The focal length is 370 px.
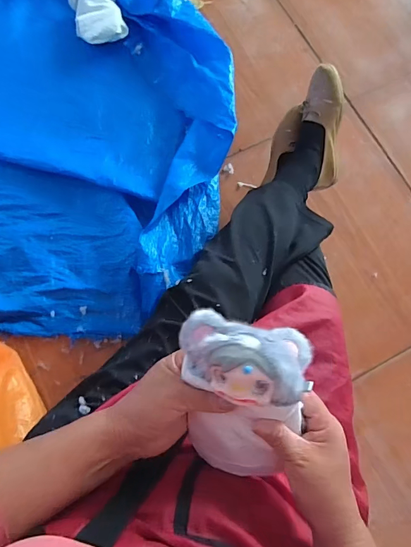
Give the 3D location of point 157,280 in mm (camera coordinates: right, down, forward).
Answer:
(-94, 15, 740)

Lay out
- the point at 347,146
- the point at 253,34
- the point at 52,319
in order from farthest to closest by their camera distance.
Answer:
the point at 253,34 → the point at 347,146 → the point at 52,319

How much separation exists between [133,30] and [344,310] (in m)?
0.896

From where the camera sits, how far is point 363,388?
2.592 ft

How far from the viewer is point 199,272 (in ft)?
1.755

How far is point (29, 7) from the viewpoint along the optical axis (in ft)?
3.316

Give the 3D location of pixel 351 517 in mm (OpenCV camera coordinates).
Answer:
(129, 217, 327)

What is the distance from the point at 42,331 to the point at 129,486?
53.1cm

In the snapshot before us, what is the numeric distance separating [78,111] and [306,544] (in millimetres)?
996

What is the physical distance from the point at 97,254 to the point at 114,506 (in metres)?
0.600

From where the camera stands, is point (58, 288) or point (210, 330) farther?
point (58, 288)

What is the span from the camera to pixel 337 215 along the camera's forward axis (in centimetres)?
90.3

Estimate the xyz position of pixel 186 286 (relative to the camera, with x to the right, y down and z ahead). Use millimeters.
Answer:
(-27, 18, 518)

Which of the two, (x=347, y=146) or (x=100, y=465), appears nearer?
(x=100, y=465)

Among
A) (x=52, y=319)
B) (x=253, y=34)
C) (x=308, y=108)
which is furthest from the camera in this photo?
(x=253, y=34)

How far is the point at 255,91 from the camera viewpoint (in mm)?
975

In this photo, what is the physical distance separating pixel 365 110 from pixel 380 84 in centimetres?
6.7

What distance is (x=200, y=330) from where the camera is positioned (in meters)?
0.343

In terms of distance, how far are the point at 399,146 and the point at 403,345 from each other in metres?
0.488

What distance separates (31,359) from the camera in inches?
31.68

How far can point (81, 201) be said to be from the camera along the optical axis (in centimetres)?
88.3

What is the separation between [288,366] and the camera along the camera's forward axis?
12.45 inches
